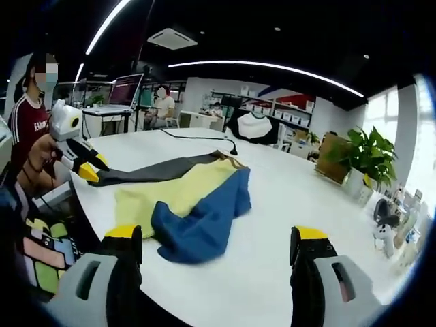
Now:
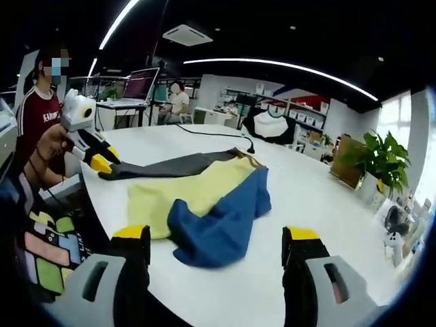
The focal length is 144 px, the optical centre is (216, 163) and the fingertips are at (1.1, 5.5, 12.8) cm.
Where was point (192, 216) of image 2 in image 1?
[173, 217]
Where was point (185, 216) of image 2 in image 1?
[166, 217]
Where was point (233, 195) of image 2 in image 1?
[213, 196]
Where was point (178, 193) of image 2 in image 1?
[160, 196]
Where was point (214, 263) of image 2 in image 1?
[195, 259]
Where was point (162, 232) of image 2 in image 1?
[146, 232]
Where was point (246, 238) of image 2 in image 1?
[225, 236]
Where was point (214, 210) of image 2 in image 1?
[195, 210]
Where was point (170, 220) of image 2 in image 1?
[153, 221]
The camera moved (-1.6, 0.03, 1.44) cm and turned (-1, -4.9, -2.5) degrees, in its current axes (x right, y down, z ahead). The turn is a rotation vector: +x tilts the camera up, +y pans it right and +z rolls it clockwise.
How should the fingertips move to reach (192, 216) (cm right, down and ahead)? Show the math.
Same point in image 1: (173, 217)
Lens distortion: small
With the camera's turn undone = (173, 217) rotated by (1, 4.9, 2.5) degrees = (184, 211)
Shift in x = 184 - 192 = -8 px, too small to triangulate
Depth ~ 17.8 cm
Right of the camera ~ -3.2 cm
Down from the camera ~ 7.1 cm
Offset = (right, down, depth) - fingertips = (-3.2, 7.1, 17.8) - (1.1, 5.5, 12.8) = (-4.3, 1.6, 5.0) cm
Is that point where the fingertips would close? no
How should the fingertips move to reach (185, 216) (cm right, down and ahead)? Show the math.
Same point in image 1: (166, 217)
Lens distortion: small
With the camera's turn undone = (166, 217) rotated by (1, 4.9, 2.5) degrees = (178, 211)
Shift in x = 178 - 185 = -7 px, too small to triangulate
Depth ~ 16.4 cm
Right of the camera ~ -3.8 cm
Down from the camera ~ 6.6 cm
Offset = (right, down, depth) - fingertips = (-3.8, 6.6, 16.4) - (1.1, 5.5, 12.8) = (-4.9, 1.1, 3.6) cm
Is that point where the fingertips would close? no
